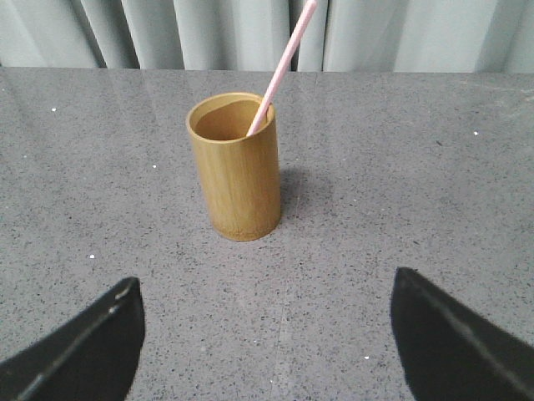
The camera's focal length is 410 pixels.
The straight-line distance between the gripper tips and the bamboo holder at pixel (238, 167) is 242 millimeters.
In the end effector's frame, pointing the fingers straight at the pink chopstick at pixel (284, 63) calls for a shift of 12 millimeters to the right and 50 millimeters up.
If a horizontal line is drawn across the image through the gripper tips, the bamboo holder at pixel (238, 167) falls above it.
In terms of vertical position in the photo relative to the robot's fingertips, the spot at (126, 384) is further down.
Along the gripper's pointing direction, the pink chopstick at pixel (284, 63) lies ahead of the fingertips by 266 millimeters.
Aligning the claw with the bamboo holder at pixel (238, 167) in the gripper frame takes 27 millimeters to the left and 34 millimeters down.
